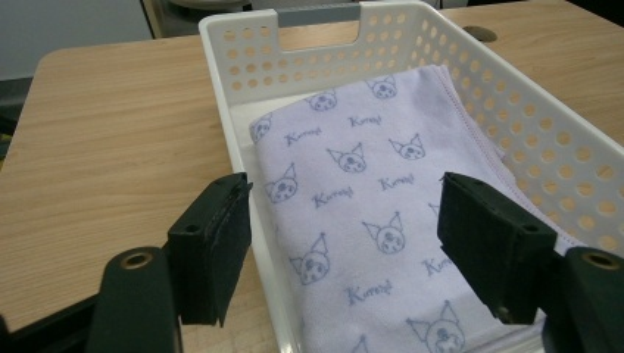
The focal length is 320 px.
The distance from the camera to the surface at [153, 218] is 22.8 centimeters.
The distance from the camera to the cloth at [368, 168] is 22.5 centimeters.
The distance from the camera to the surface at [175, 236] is 6.7 centimeters.
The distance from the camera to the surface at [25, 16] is 97.8 centimeters.
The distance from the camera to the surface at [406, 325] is 16.7 centimeters.
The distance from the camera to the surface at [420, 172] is 23.1 centimeters.
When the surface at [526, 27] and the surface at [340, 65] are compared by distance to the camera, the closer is the surface at [340, 65].
